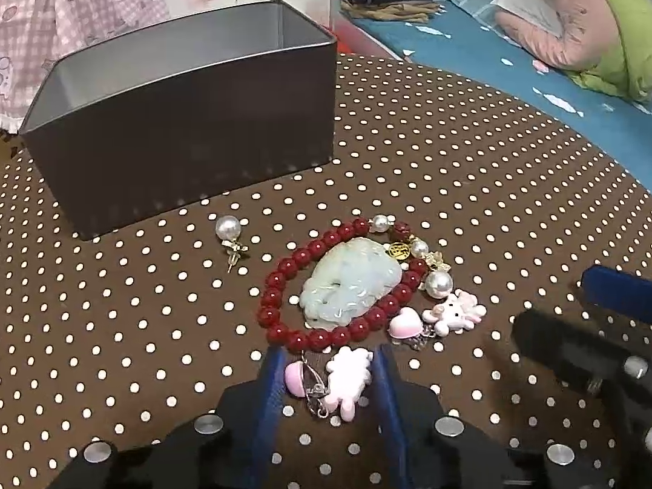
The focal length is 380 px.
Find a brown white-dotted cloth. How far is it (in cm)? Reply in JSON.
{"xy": [450, 145], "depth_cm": 21.1}
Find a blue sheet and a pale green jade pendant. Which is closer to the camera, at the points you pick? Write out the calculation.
Blue sheet: at (543, 80), depth ≈ 95.7 cm
Pale green jade pendant: at (353, 288), depth ≈ 14.1 cm
Comparison: 14.1 < 95.7
Answer: pale green jade pendant
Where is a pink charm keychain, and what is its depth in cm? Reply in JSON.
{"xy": [345, 383], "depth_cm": 12.1}
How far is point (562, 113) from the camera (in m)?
0.838
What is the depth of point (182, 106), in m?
0.134
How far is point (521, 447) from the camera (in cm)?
11.1
